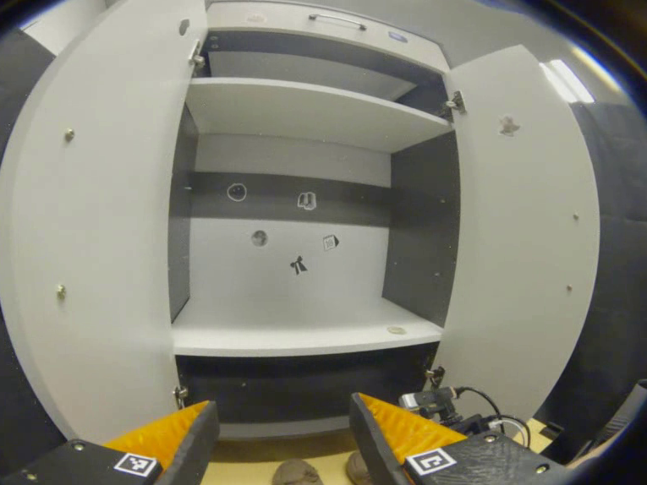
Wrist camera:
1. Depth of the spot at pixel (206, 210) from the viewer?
Around 575 mm.
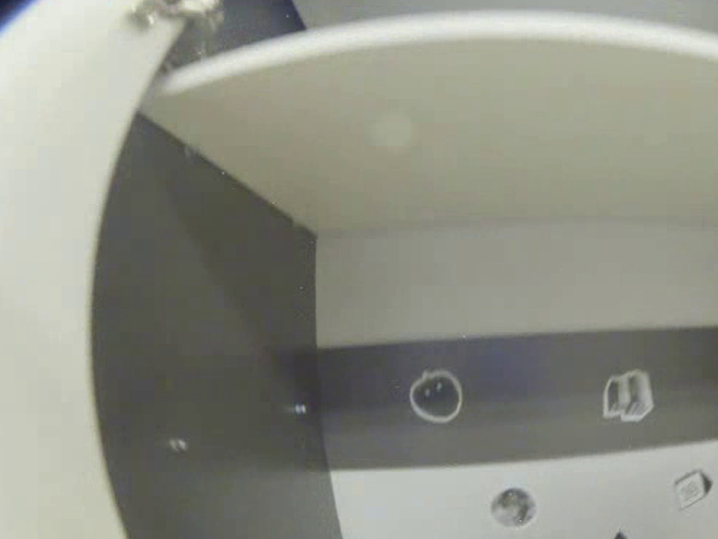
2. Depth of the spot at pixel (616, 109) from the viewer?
Around 195 mm.
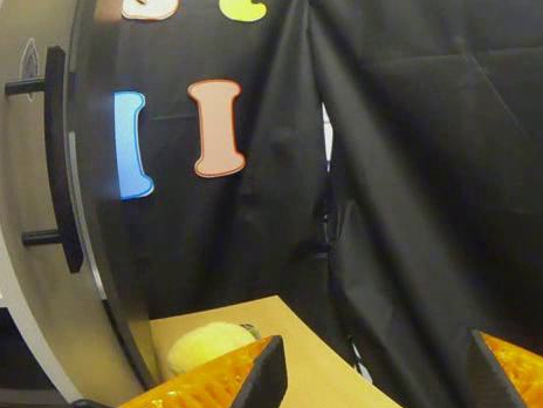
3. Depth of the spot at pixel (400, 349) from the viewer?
Around 952 mm.
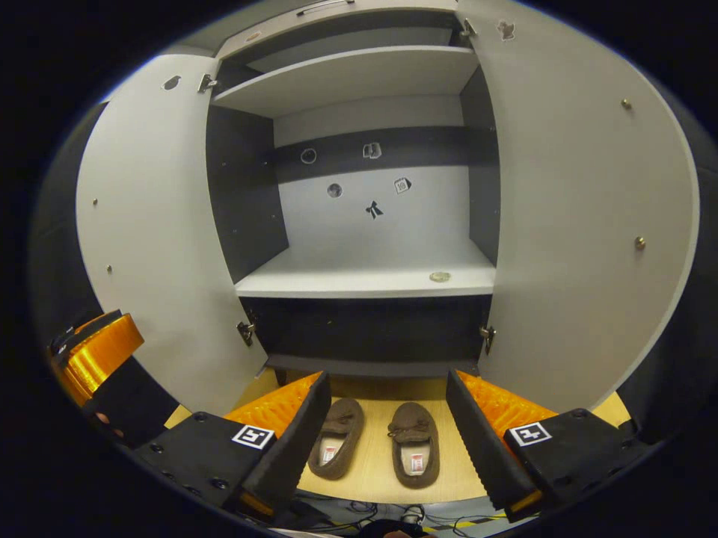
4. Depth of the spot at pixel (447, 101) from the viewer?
Around 420 mm.
